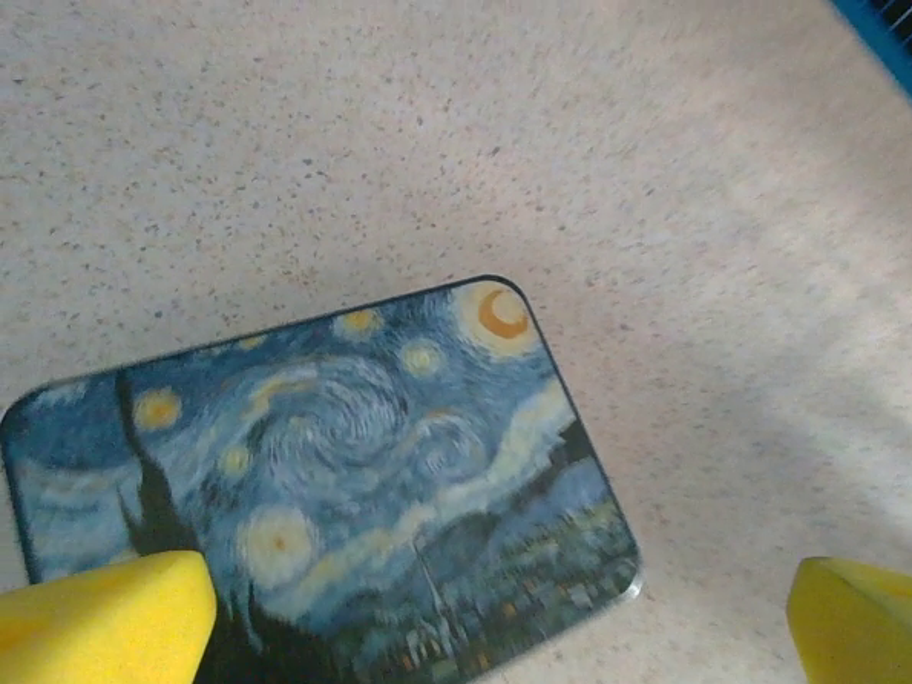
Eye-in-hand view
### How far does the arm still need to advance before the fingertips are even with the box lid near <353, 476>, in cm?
approximately 8.5 cm

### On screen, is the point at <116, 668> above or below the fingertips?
below

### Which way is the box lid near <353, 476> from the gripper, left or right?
left

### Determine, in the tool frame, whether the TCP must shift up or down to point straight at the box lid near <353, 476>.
down

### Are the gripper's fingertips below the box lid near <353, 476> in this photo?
yes

